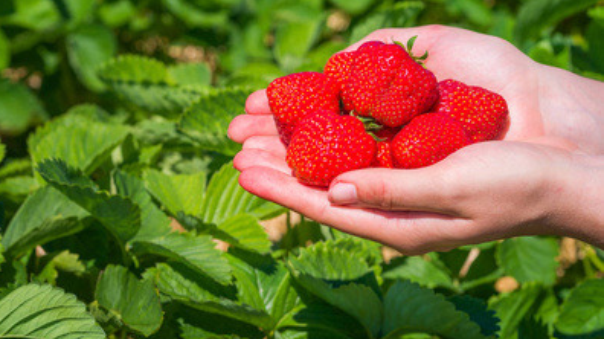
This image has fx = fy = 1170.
Compute the depth of the red strawberry at [389, 84] in camera coordinates. I need it in cm. Tell me briefly.
About 56.9 centimeters from the camera.
Is it pixel [401, 200] or pixel [427, 45] that's closer to the camera? Tell me briefly.
Pixel [401, 200], I think.
Calculate the distance from the red strawberry at [389, 84] to pixel [314, 135]. I need it in cm. Tell me briefly.
Approximately 5.4 centimeters.
